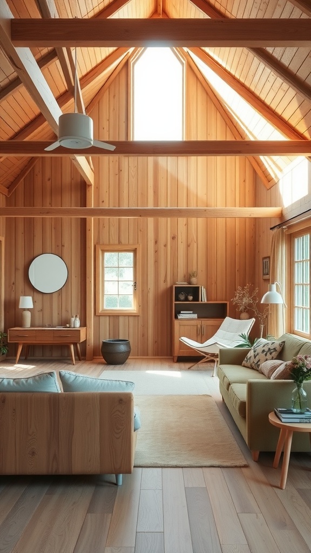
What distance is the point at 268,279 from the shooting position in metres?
7.14

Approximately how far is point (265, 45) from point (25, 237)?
19.4 feet

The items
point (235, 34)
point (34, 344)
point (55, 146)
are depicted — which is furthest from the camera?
point (34, 344)

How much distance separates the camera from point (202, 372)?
6867mm

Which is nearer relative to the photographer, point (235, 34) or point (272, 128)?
point (235, 34)

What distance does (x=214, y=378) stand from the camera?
6.39 metres

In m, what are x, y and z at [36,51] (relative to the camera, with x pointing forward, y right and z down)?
(4.93, -1.31, -2.49)

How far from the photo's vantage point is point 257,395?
3.34m

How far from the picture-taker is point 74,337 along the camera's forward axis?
7379 mm

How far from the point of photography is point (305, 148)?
16.1ft

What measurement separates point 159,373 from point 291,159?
352 cm

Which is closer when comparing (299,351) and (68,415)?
(68,415)

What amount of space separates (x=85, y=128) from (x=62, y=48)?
242 cm

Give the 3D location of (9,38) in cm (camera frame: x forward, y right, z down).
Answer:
(301, -99, -161)

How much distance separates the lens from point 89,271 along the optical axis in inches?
310

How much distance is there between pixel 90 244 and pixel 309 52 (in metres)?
4.91

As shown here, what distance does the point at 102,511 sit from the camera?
2582 millimetres

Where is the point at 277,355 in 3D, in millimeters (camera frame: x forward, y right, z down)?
(4574, 1259, 814)

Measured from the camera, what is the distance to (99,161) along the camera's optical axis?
8039 millimetres

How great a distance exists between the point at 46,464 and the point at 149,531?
0.86m

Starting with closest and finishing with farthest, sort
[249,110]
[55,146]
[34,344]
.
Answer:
[55,146] < [249,110] < [34,344]

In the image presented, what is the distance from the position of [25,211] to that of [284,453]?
205 inches
